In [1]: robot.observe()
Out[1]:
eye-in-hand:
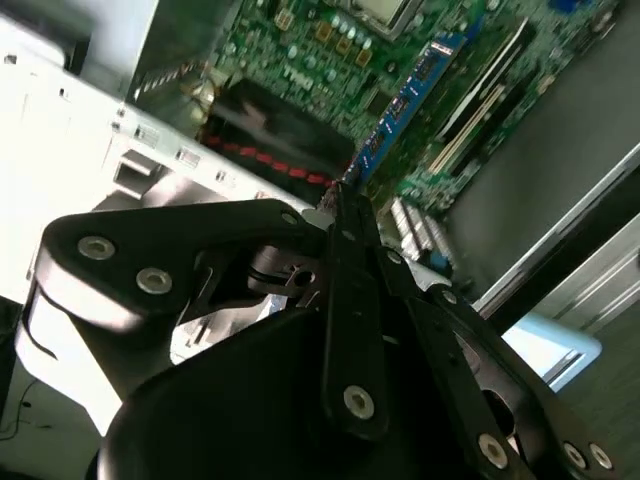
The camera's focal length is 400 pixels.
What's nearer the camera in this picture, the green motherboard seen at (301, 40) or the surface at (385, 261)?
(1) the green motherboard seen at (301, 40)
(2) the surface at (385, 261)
(2)
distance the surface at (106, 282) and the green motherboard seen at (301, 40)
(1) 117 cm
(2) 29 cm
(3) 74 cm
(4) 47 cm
(2)
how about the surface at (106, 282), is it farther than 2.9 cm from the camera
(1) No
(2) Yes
(2)
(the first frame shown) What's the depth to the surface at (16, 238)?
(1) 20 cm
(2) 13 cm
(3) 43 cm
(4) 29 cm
(3)
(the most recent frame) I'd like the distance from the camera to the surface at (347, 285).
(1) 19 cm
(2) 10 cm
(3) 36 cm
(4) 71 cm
(2)
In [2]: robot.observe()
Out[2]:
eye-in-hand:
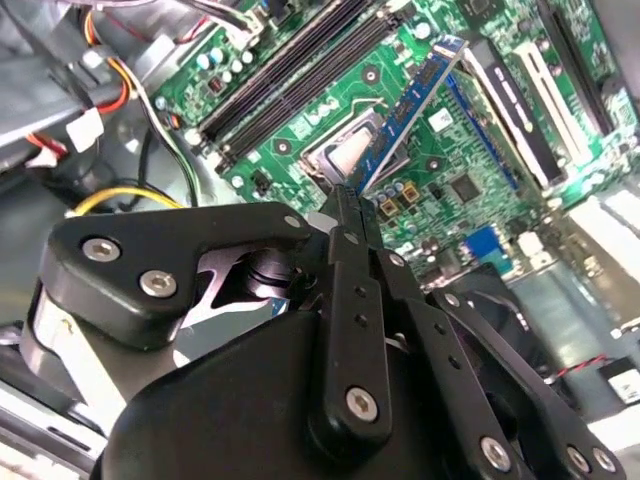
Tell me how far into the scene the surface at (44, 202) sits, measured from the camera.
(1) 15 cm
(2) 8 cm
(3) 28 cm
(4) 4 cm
(3)
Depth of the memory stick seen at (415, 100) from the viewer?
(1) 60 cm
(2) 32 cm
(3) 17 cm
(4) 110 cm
(3)
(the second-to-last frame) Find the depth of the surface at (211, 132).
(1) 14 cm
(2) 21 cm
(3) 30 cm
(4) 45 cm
(2)
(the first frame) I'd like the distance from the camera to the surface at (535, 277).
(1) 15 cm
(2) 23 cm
(2)
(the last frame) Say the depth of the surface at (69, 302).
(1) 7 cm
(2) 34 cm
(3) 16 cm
(1)
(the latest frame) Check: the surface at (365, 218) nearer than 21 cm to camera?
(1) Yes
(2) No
(1)
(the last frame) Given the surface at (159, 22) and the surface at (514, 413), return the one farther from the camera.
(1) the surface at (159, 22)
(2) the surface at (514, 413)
(1)
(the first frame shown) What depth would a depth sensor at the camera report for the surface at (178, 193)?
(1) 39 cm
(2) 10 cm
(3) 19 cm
(1)
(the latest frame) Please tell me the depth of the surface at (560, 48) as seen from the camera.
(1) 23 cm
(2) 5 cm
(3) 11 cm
(1)
